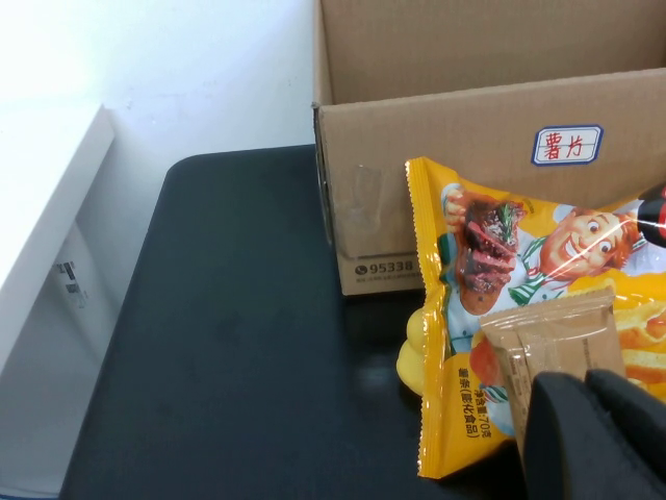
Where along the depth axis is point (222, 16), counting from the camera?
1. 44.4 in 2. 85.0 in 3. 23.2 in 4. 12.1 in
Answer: 3. 23.2 in
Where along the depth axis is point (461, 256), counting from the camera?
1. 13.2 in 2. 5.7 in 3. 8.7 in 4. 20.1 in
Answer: 1. 13.2 in
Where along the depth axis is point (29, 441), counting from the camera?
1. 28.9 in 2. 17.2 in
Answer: 1. 28.9 in
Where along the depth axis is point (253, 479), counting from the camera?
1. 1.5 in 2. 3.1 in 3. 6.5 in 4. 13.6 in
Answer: 4. 13.6 in
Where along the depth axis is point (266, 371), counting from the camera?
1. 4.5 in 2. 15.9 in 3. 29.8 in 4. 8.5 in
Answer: 2. 15.9 in
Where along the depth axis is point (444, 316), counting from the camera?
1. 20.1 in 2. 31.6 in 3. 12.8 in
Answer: 3. 12.8 in
